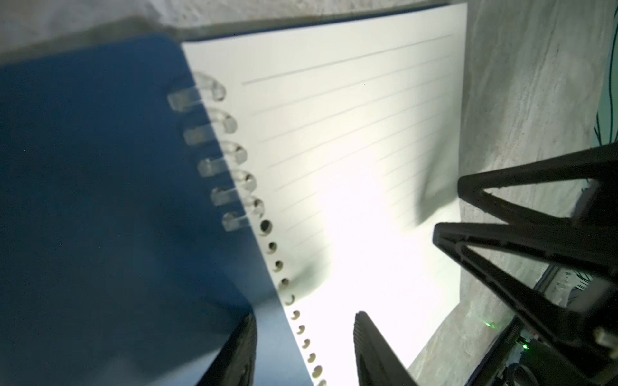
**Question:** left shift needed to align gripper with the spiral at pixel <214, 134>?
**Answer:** Yes

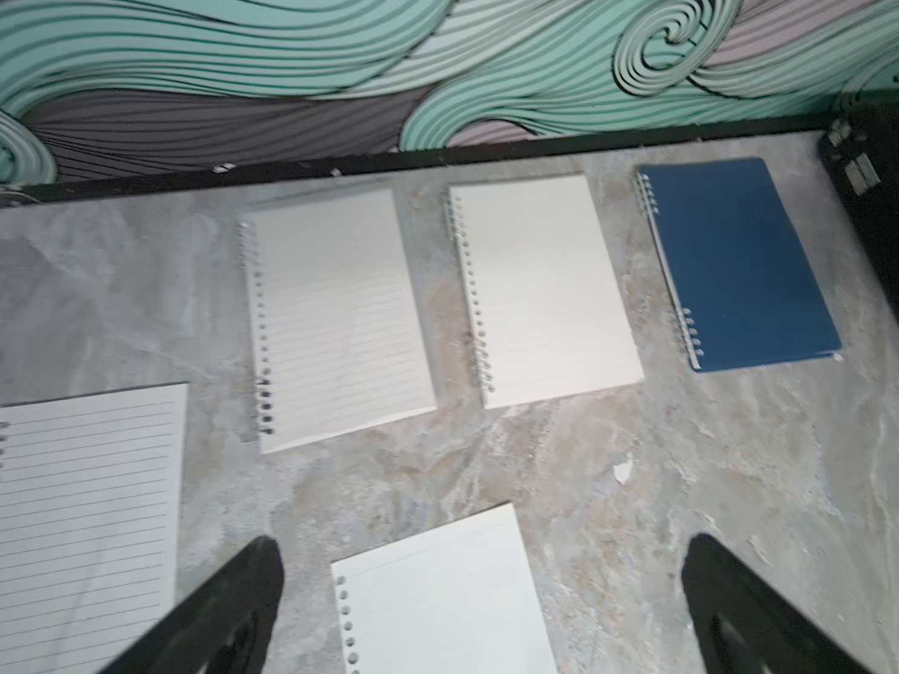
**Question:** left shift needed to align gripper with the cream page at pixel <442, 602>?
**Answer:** Yes

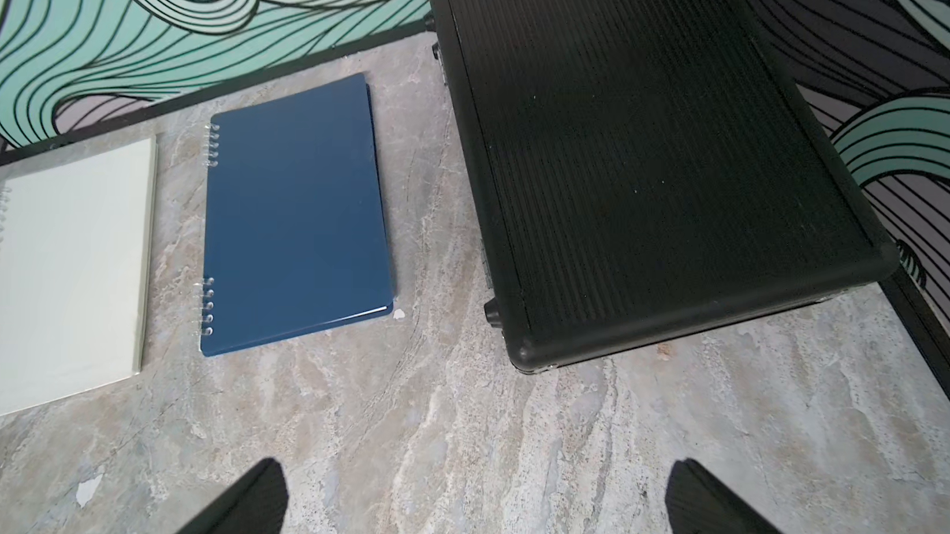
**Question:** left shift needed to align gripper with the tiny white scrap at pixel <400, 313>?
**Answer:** Yes

